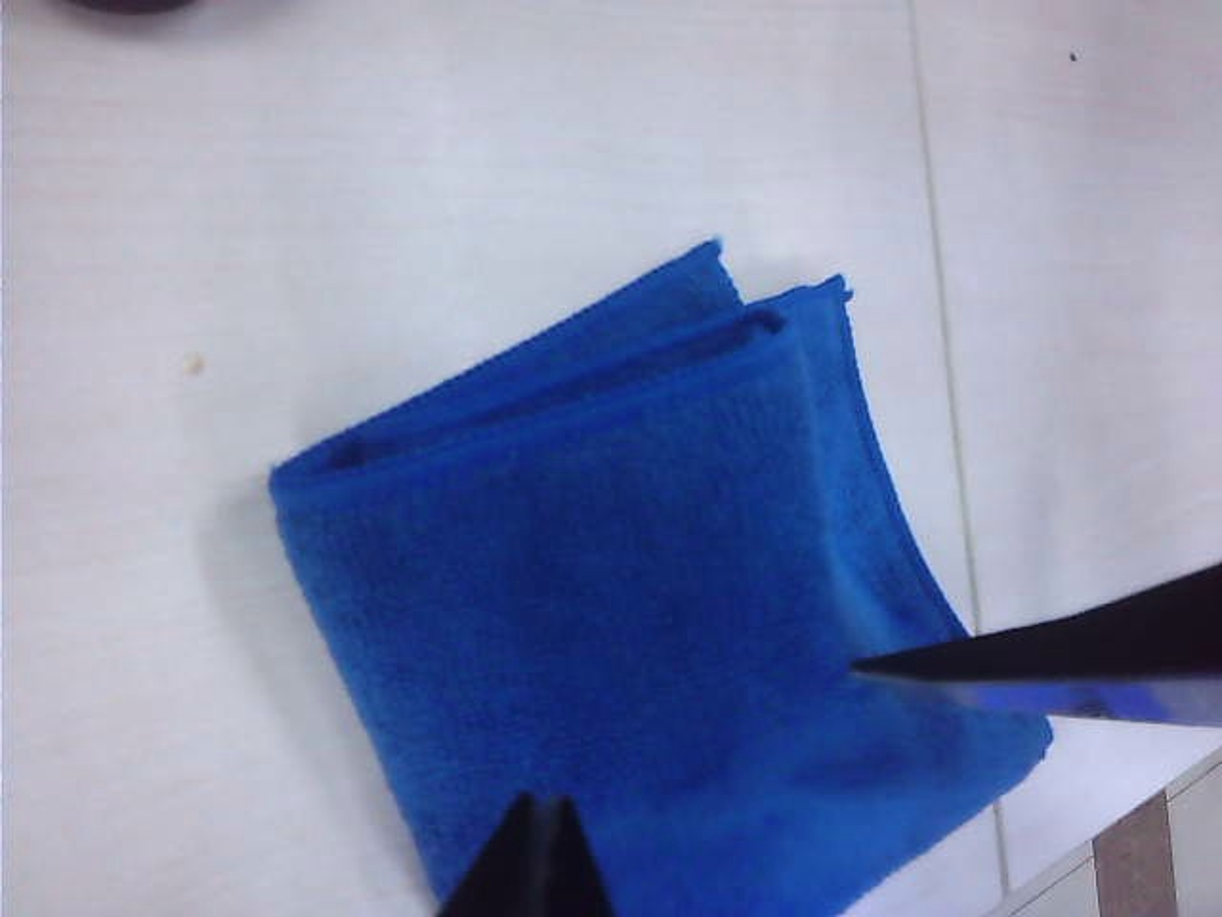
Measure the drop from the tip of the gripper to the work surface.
about 9.2 centimeters
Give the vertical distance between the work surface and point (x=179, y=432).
about 0.0 centimeters
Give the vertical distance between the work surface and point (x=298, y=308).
about 0.0 centimeters
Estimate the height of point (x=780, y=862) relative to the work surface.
about 1.6 centimeters
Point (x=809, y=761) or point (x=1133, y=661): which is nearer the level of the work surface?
point (x=809, y=761)
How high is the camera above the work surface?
about 17.7 centimeters
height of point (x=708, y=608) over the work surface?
about 1.7 centimeters
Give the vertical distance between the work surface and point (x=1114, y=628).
about 10.7 centimeters
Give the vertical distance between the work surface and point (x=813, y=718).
about 2.0 centimeters
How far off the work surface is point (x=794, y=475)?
about 2.0 centimeters
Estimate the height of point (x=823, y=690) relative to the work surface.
about 2.0 centimeters
